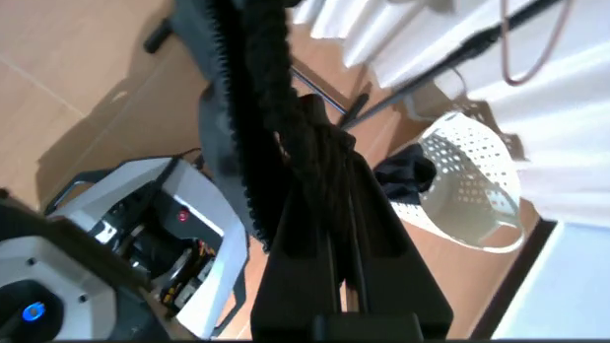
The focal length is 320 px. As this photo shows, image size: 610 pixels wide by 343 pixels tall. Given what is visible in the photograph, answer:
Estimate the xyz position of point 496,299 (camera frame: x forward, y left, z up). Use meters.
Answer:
(1.351, -0.817, -0.544)

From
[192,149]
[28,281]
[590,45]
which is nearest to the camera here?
[28,281]

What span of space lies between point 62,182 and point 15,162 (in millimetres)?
162

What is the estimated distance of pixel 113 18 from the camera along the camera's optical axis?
116.1 cm

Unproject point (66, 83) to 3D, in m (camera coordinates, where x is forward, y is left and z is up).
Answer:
(1.122, 0.840, 0.311)

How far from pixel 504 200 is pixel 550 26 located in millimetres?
589

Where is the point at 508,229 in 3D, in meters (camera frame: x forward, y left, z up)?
(1.046, -0.674, -0.190)

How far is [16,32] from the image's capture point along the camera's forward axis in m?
1.10

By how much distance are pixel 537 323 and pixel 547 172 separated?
55.2 cm

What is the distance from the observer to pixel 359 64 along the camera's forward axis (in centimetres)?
130.8

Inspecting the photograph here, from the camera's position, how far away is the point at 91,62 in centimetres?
113.9

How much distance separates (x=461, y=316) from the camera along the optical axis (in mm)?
1345

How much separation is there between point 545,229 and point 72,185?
1.77 metres

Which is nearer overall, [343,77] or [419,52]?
[419,52]

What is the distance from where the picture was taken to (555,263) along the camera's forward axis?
1.23 meters

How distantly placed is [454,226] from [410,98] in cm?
53.5

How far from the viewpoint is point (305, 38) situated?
127.8cm

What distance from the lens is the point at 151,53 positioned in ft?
3.86

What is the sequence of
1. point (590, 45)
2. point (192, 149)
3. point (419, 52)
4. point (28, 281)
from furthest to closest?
1. point (192, 149)
2. point (419, 52)
3. point (590, 45)
4. point (28, 281)

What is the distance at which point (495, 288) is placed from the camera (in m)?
1.38

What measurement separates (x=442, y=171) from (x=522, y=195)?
0.38 meters
